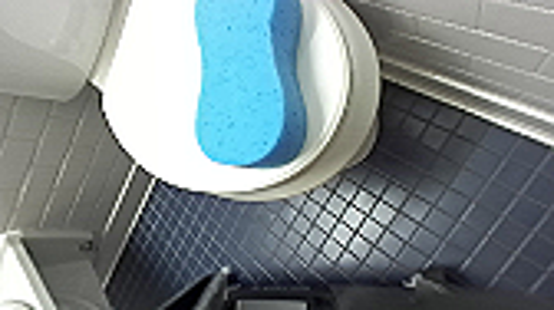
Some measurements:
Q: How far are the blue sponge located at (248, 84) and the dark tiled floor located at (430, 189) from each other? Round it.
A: About 0.55 m
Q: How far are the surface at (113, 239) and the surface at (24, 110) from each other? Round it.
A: About 0.65 m
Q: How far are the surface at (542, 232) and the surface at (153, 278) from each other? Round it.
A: About 1.18 m
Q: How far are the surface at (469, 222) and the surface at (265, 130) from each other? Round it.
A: About 0.56 m
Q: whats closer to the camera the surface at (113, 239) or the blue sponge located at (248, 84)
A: The blue sponge located at (248, 84)
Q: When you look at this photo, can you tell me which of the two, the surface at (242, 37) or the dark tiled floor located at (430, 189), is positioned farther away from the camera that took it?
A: The dark tiled floor located at (430, 189)
